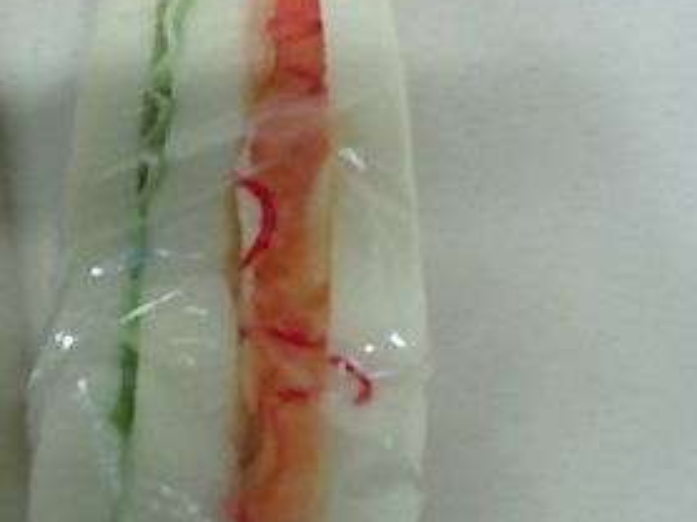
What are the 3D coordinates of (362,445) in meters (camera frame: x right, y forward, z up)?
(0.002, 0.123, -0.023)

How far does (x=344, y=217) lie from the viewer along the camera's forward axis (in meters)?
0.135

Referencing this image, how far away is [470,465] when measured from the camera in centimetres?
22.1

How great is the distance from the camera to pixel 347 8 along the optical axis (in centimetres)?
15.3

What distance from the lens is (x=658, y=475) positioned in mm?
220

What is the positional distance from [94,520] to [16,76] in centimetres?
10.7

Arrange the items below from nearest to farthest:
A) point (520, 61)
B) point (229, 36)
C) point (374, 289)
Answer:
point (374, 289) < point (229, 36) < point (520, 61)

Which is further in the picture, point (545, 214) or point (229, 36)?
point (545, 214)

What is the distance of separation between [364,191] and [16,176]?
3.79 inches

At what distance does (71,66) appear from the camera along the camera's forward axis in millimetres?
193

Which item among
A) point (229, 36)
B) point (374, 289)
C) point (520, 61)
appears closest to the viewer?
point (374, 289)

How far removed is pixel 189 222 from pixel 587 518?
134mm

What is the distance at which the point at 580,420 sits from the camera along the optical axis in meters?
0.216

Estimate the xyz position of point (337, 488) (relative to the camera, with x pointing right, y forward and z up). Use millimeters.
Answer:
(-1, 121, -27)

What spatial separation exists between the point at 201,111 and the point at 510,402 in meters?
0.105

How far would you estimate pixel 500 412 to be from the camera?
0.216 m

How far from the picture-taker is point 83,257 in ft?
0.442

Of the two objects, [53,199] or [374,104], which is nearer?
[374,104]

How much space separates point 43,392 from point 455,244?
10.0 cm

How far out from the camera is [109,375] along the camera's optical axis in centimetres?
12.5

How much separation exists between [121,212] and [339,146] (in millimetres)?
32

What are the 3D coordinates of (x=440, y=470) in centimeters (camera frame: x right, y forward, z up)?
(2.0, 22.1, -4.6)
